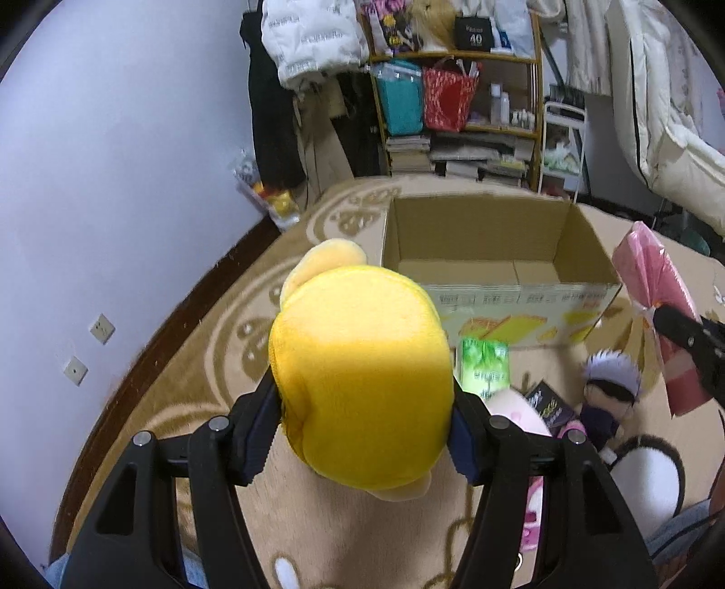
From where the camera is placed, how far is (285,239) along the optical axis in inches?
21.17

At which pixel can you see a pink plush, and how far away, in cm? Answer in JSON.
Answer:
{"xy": [521, 412], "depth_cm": 17.9}

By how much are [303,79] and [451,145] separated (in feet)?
2.254

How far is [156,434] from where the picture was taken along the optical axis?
0.275 m

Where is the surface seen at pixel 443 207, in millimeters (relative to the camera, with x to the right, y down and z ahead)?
(103, -107, 317)

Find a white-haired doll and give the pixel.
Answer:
(607, 390)

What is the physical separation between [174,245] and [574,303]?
1.227m

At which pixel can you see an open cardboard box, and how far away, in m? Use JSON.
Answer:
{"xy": [490, 254], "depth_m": 0.359}

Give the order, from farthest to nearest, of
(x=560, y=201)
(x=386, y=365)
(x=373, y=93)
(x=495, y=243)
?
(x=373, y=93), (x=495, y=243), (x=560, y=201), (x=386, y=365)

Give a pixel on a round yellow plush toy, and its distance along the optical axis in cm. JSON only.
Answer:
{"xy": [363, 363], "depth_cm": 8.7}

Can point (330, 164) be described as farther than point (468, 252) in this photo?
Yes

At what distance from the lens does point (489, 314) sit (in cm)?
23.9

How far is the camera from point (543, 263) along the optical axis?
0.347m

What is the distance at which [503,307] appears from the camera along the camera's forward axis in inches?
8.92

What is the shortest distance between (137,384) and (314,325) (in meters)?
1.220

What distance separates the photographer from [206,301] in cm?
113.8

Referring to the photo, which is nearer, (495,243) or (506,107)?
(495,243)

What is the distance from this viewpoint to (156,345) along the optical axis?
929mm

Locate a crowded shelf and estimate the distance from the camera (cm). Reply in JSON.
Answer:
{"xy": [458, 113], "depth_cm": 85.5}

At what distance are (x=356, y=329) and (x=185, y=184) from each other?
45.93 inches

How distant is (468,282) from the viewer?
357mm

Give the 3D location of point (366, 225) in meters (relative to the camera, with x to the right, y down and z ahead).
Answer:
(0.015, -0.129, 0.506)

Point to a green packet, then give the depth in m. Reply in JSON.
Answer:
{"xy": [483, 367], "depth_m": 0.248}
